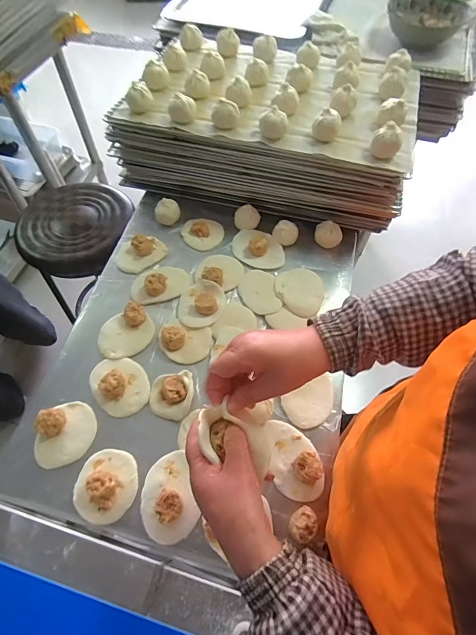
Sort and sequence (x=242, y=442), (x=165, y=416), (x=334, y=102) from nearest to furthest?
(x=242, y=442)
(x=165, y=416)
(x=334, y=102)

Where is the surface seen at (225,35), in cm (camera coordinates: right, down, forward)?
(-3.0, -64.6, 81.4)

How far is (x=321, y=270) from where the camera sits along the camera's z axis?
0.720 metres

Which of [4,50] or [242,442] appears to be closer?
[242,442]

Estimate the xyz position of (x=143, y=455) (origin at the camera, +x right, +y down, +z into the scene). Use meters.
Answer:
(-0.143, 0.207, 0.537)

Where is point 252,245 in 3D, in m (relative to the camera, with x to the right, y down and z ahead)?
(0.029, -0.145, 0.721)

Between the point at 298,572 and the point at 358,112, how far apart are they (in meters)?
0.791

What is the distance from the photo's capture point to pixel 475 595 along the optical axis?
169mm

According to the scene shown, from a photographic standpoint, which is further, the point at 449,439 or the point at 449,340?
the point at 449,340

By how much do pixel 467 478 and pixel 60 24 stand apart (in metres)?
1.836

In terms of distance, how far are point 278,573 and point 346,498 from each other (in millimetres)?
121

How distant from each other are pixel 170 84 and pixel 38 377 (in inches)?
46.27

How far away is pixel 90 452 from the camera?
21.09 inches

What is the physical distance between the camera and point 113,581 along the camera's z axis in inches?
16.88

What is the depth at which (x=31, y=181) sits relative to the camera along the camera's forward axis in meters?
1.701

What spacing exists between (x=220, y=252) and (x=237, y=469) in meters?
0.504

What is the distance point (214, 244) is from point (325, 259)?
0.231 m

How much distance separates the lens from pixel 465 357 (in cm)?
23.3

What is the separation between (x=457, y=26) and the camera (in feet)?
2.981

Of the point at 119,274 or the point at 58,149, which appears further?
the point at 58,149

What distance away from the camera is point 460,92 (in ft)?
2.889

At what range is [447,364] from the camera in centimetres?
24.7

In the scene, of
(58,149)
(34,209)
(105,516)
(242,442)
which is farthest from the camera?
(58,149)
